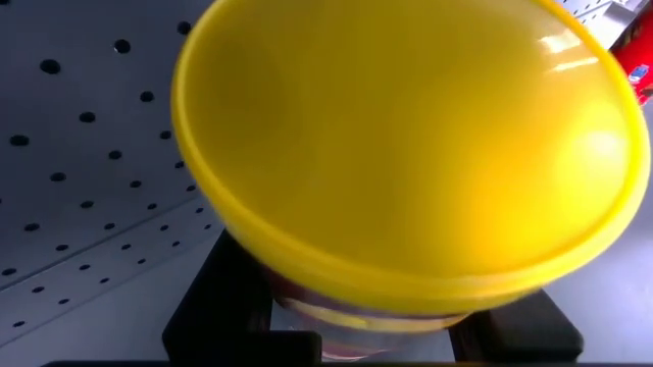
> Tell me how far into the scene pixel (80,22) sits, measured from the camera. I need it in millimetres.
133mm
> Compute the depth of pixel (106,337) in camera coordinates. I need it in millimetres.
212mm
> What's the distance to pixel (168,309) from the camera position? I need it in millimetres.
225mm
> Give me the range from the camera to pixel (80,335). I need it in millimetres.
211mm
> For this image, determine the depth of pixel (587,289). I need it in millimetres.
241mm
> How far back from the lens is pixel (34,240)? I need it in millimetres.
191mm
